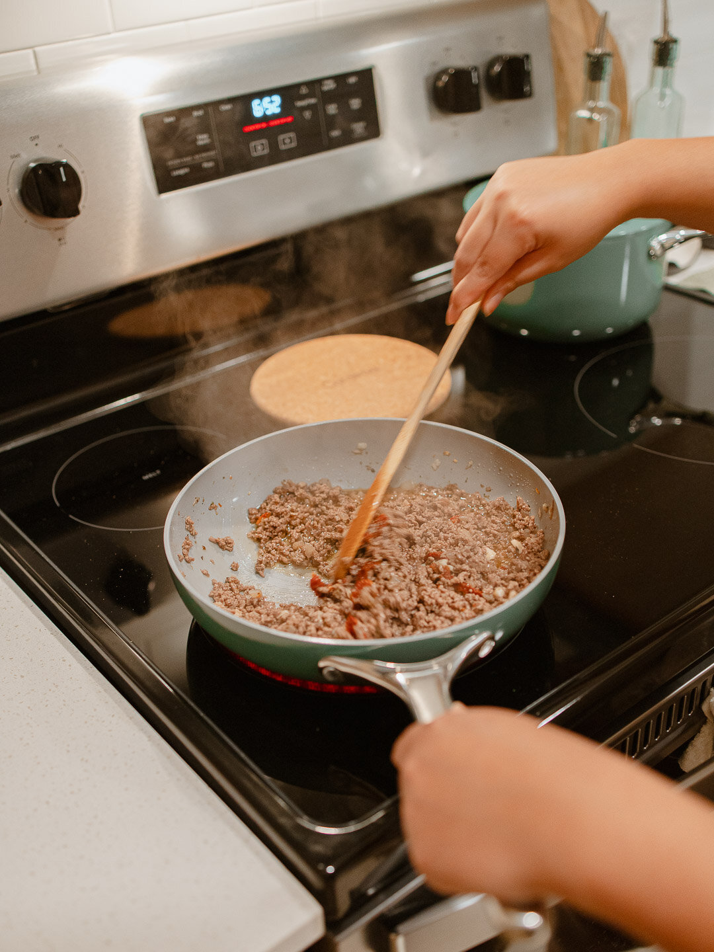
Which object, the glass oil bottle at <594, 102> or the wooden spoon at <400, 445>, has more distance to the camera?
The glass oil bottle.

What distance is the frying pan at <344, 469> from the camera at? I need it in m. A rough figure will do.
0.97 meters.

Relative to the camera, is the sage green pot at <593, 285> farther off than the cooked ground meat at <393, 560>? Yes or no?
Yes.

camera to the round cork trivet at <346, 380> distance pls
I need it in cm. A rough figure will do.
108 centimeters.

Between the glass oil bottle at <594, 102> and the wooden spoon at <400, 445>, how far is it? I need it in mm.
531 millimeters.

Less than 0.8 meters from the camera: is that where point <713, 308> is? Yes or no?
No.

